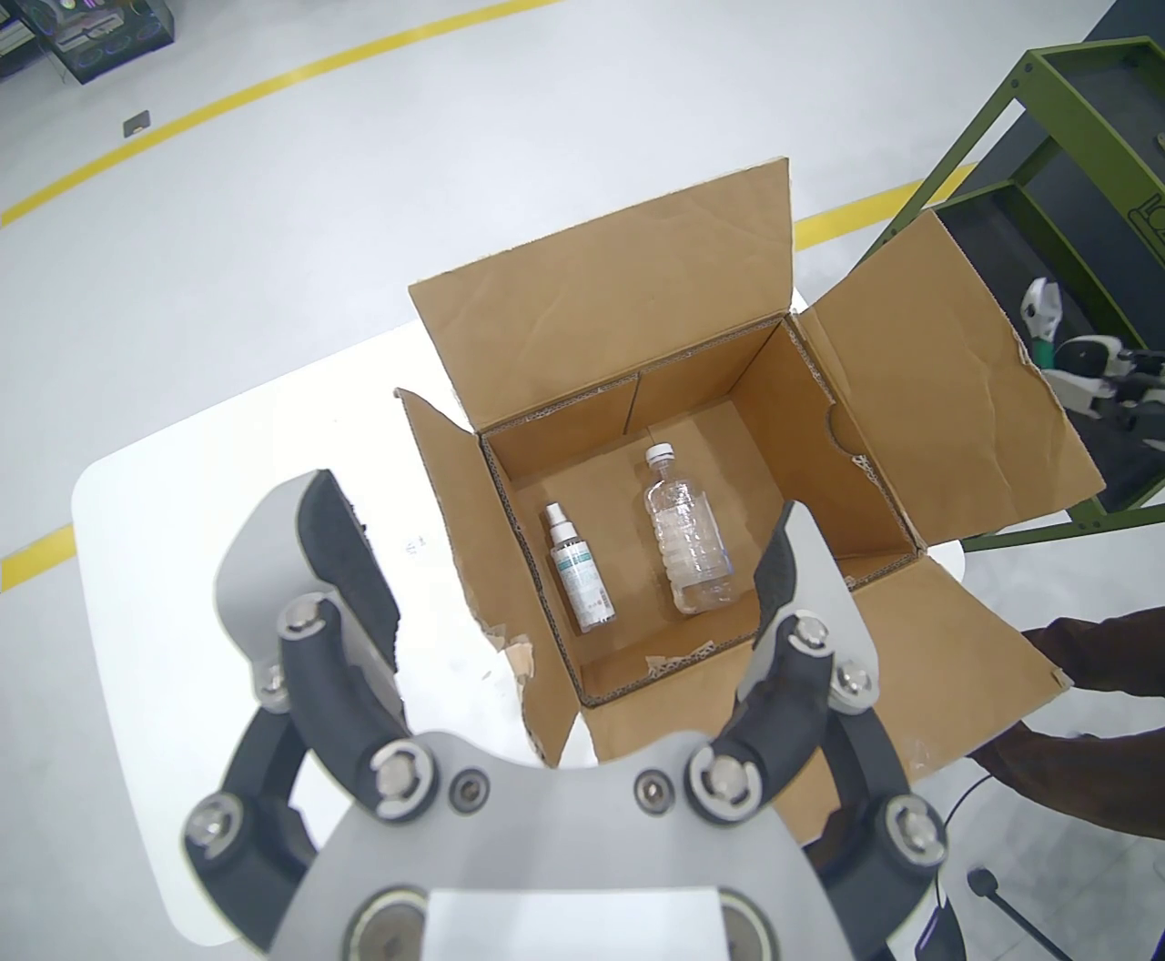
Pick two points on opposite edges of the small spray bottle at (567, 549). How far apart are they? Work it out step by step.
Real size ≈ 13.8 cm
Endpoints: (549, 504), (599, 624)
Apparent size = sqrt((599 - 549)^2 + (624 - 504)^2) = 130 px
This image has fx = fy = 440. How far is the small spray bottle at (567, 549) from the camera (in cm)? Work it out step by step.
Distance = focal length * real size / apparent size = 440 * 13.8 / 130 = 46.7 cm
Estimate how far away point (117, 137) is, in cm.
145.1
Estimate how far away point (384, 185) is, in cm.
137.0
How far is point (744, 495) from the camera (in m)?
0.508
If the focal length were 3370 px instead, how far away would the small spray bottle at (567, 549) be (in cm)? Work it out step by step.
Distance = focal length * real size / apparent size = 3370 * 13.8 / 130 = 357.7 cm
